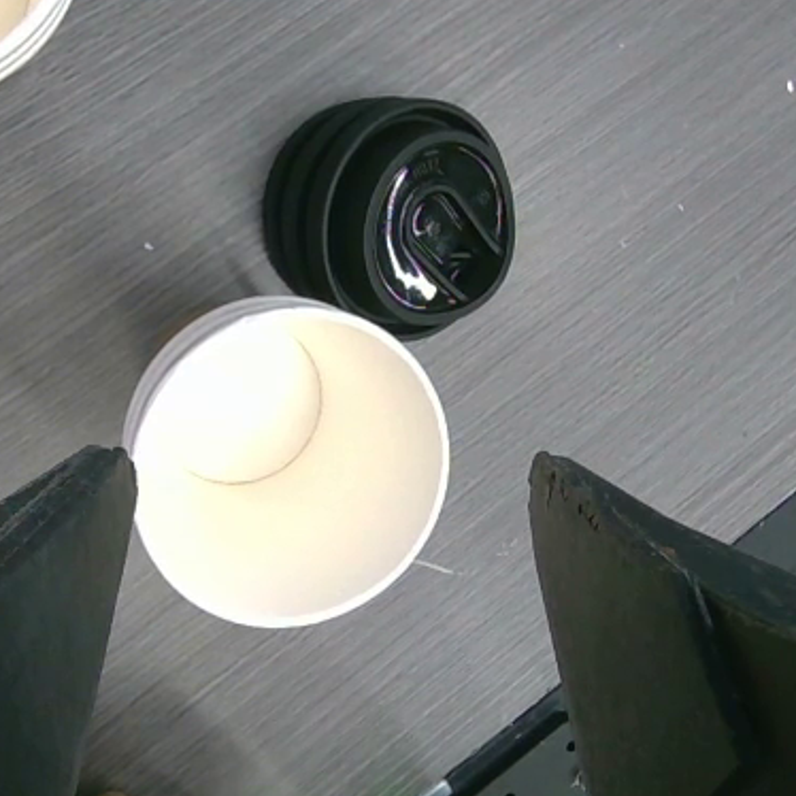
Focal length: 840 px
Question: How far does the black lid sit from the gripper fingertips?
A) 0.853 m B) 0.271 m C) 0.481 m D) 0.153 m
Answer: D)

